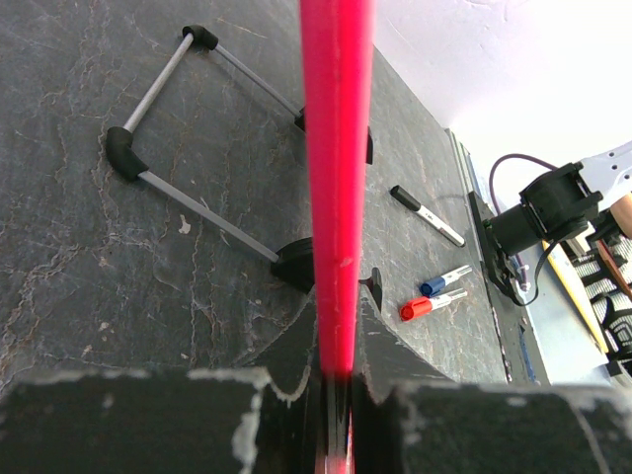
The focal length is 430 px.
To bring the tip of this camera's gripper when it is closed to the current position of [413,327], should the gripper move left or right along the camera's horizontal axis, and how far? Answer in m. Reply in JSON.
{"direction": "right", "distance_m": 0.068}

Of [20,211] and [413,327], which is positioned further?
[413,327]

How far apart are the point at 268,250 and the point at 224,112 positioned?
10.2 cm

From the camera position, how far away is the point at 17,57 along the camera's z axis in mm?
190

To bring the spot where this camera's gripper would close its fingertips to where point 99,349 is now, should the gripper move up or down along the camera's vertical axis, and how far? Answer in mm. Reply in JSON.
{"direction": "down", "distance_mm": 20}

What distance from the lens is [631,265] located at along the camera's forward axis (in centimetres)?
355.1

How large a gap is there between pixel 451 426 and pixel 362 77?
0.034 m

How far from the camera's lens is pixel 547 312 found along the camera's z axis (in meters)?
0.691

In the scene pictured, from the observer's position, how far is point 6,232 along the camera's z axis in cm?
15.2

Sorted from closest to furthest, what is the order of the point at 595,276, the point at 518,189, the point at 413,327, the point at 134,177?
1. the point at 134,177
2. the point at 413,327
3. the point at 518,189
4. the point at 595,276

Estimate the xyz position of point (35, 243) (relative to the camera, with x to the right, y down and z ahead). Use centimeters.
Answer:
(-9.9, 0.2, 15.7)

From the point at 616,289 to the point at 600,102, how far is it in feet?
11.185

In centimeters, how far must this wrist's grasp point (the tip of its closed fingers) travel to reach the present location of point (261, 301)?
8.4

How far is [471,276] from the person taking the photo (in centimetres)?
49.5

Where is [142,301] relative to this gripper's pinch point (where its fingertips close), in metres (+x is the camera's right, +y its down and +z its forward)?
(-0.077, 0.007, 0.027)

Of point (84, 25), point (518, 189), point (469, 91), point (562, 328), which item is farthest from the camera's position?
point (518, 189)

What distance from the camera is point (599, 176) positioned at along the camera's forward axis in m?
0.517

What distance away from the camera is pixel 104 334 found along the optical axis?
0.158 metres

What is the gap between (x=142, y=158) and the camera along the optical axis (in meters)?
0.213

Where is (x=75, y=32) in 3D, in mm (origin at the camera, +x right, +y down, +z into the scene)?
(-120, -103, 222)

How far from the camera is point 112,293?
168mm

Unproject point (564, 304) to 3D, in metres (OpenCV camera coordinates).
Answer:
(0.510, 0.139, 0.841)

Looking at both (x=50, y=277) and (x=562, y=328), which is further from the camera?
(x=562, y=328)

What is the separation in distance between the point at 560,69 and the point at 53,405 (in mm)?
902

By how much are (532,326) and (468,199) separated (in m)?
0.215

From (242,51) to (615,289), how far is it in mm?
4093
